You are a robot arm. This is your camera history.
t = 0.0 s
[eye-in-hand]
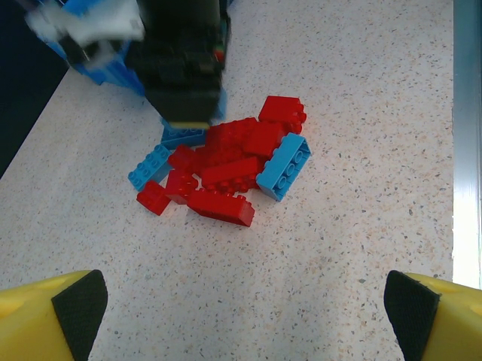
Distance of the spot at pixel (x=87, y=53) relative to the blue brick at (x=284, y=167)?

Approximately 0.191 metres

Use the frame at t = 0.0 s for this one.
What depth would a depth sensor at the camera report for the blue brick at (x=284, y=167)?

Approximately 0.285 metres

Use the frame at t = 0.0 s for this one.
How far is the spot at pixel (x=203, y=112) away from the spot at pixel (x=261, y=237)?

Approximately 0.136 metres

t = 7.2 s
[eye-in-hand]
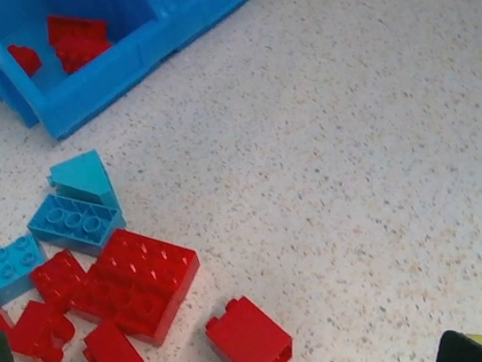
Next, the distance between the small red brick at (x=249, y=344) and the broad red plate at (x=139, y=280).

Approximately 0.086 metres

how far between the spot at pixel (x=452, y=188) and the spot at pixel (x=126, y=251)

Approximately 0.239 metres

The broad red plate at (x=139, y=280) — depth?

Approximately 0.285 metres

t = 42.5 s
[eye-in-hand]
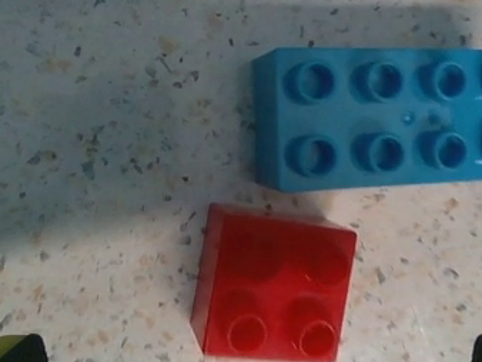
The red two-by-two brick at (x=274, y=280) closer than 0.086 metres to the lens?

No

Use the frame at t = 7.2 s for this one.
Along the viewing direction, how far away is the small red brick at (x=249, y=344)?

Approximately 0.243 metres

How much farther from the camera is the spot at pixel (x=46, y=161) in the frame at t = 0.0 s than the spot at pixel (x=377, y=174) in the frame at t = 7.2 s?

0.166 metres

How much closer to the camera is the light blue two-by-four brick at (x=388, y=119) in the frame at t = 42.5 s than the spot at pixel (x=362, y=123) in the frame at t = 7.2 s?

0.256 metres

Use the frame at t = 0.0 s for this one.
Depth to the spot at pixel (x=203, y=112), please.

Approximately 0.239 metres

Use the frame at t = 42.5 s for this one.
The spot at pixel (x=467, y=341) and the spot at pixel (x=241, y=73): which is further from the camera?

The spot at pixel (x=467, y=341)

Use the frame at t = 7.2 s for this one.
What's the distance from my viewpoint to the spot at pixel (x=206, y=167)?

Approximately 0.366 metres

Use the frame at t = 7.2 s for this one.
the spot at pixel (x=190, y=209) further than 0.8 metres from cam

No

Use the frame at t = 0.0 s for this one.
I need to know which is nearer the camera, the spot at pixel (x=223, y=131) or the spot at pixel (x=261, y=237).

The spot at pixel (x=261, y=237)

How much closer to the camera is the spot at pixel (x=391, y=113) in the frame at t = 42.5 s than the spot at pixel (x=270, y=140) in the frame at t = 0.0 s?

0.180 metres

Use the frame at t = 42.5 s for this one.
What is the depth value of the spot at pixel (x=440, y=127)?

Approximately 0.128 metres

